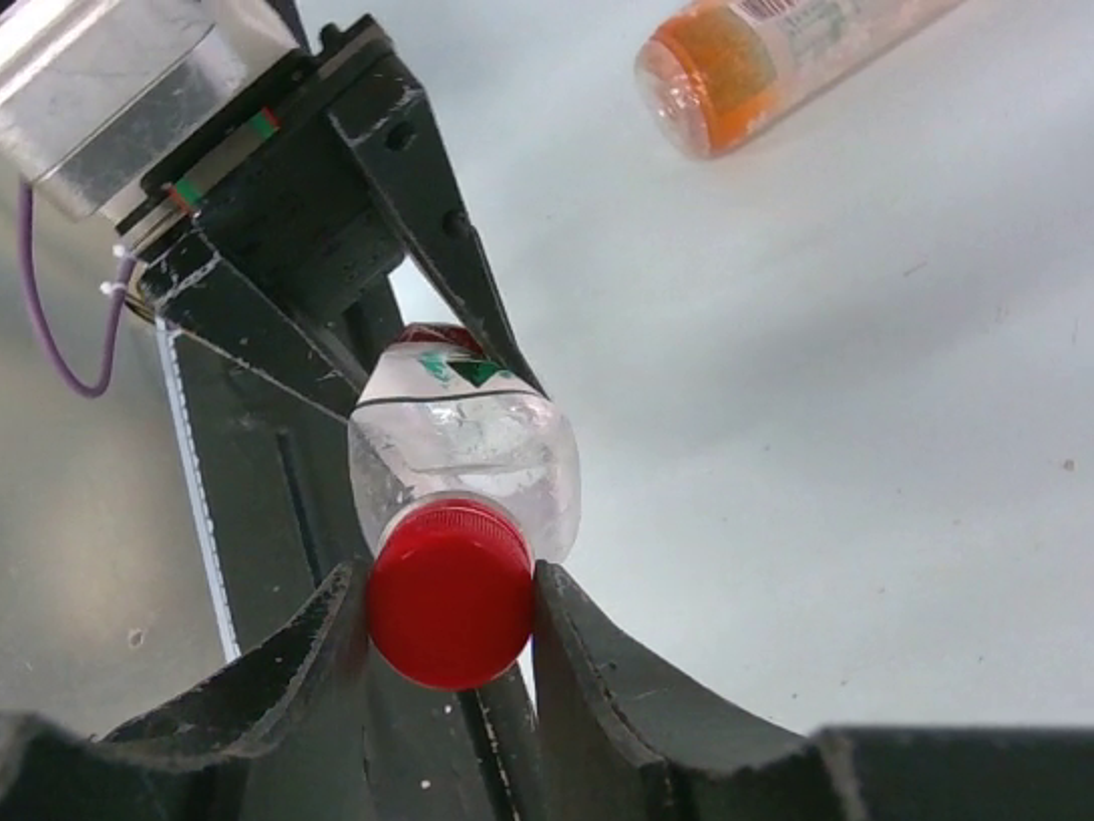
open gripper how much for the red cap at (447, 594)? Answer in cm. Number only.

2.5

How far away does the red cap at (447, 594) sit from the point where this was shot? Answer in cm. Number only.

13.7

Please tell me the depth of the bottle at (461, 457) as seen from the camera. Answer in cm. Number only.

20.7

